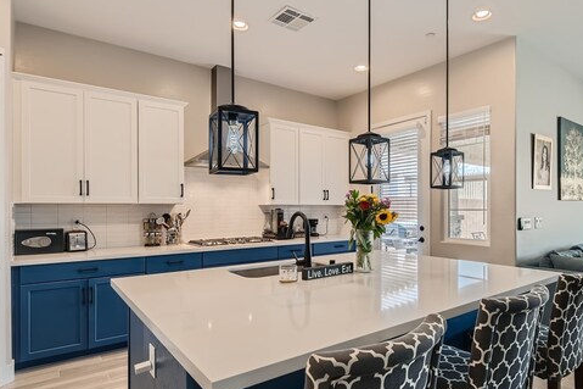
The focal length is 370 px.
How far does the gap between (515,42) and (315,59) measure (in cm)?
208

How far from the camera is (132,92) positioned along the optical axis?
13.6 feet

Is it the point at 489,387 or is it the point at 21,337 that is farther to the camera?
the point at 21,337

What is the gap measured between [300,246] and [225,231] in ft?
3.20

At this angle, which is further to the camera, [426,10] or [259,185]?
[259,185]

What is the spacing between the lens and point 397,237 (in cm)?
465

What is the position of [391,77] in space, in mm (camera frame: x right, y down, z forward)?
(1308, -1511, 4745)

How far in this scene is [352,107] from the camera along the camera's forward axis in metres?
5.60

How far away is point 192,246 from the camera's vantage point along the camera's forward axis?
155 inches

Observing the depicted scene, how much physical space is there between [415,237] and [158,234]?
296cm

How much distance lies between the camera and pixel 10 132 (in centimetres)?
311

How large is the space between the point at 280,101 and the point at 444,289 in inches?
161

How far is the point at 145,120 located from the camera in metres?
3.94

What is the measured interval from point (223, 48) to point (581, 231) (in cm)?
497

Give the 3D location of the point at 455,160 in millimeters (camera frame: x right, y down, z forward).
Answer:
(1324, -272, 2863)

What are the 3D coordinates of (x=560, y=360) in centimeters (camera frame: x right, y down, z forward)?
(131, 81, 165)

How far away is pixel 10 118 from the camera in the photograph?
311 centimetres

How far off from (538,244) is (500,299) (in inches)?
123

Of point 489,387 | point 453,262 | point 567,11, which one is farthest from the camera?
point 567,11

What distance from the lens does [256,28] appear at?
3.63m

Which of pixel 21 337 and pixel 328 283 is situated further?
pixel 21 337

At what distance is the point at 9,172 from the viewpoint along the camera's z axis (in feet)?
10.0

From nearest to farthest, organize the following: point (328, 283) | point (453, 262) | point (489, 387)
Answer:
point (489, 387)
point (328, 283)
point (453, 262)
